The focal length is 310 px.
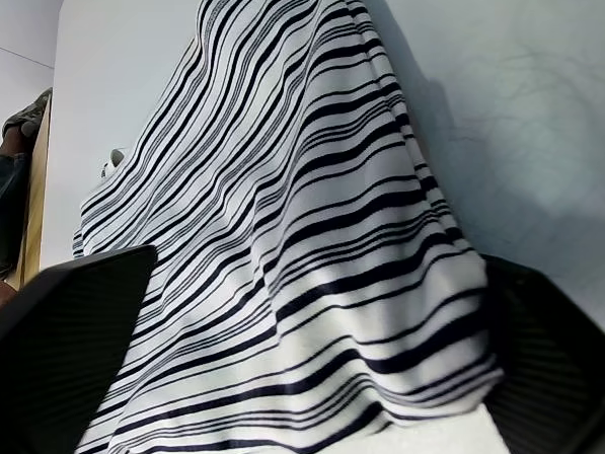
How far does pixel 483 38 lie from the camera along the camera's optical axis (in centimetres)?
11.0

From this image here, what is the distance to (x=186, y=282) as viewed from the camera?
0.162m

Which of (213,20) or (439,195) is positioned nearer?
(439,195)

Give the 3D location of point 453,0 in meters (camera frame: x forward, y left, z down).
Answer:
(0.119, -0.057, -0.085)

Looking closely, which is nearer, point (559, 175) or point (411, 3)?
point (559, 175)

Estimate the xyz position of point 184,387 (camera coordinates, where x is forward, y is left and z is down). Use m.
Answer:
(0.154, 0.060, 0.082)

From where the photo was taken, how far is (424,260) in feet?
0.236

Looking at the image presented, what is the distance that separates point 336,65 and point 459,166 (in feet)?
0.184

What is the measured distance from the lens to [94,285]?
0.212 ft

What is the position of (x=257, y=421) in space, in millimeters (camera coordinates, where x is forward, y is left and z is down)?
(113, 17, 73)

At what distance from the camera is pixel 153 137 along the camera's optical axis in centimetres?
21.2

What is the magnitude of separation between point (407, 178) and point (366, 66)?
0.045m

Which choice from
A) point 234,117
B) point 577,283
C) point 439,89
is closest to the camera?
point 577,283

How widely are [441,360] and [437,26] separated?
122 millimetres

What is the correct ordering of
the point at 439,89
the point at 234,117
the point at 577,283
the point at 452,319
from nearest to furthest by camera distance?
1. the point at 452,319
2. the point at 577,283
3. the point at 439,89
4. the point at 234,117

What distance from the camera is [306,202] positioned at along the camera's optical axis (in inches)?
3.70

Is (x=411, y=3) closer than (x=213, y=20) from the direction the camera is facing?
Yes

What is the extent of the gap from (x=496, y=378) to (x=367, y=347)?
0.084 feet

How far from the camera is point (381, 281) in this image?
74mm

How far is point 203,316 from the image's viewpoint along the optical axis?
150mm

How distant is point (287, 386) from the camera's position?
88 mm

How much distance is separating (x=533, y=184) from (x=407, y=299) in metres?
0.060

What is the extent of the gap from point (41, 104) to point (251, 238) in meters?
1.052
